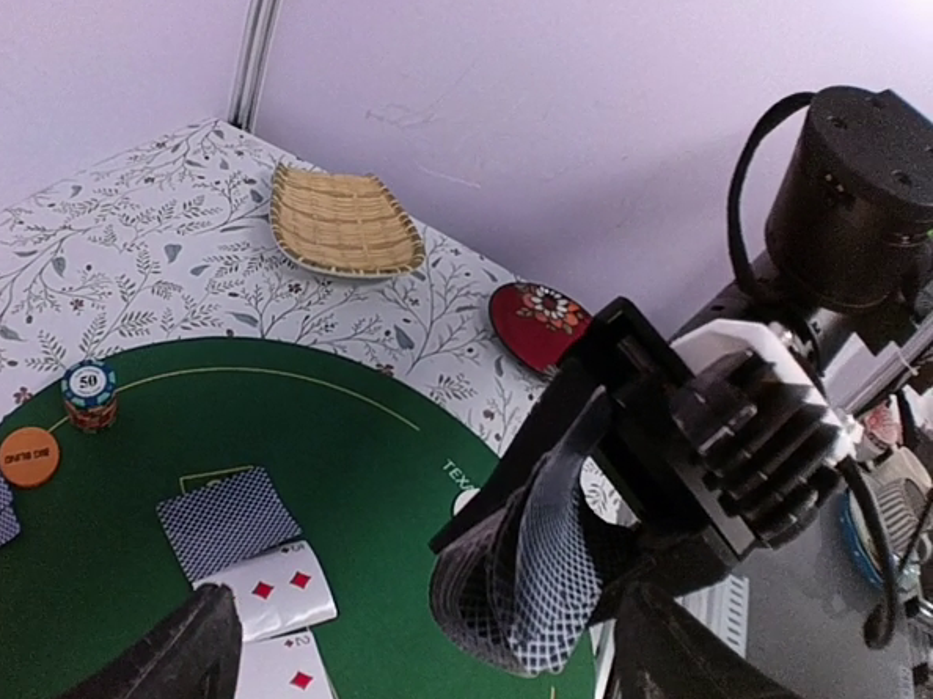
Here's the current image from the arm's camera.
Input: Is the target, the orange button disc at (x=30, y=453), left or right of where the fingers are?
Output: For the orange button disc at (x=30, y=453), it's left.
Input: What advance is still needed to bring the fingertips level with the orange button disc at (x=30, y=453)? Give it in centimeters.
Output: 17.6 cm in the pointing direction.
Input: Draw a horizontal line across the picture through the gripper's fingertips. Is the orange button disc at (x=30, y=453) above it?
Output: Yes.
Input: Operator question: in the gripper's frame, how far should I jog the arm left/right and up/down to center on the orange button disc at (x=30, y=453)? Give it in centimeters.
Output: It's 27.9 cm to the left and 11.1 cm down.
